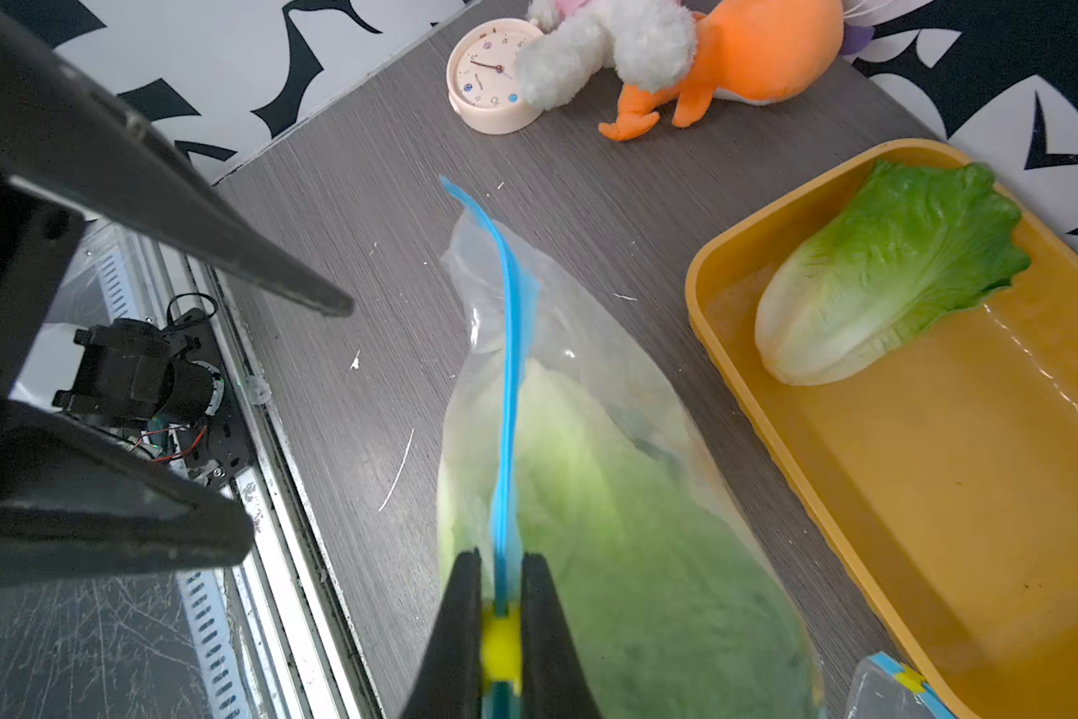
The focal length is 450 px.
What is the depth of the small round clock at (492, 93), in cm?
51.7
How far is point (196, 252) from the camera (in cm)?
8.9
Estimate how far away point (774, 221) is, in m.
0.379
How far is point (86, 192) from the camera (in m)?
0.078
